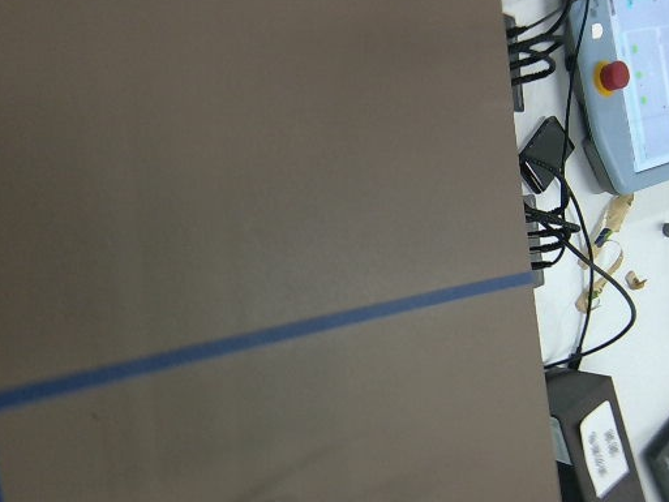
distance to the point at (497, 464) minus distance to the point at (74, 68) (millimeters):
149
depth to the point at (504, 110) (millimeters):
477
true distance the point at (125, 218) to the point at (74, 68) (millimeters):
84
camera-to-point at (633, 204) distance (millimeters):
720
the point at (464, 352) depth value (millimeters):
455
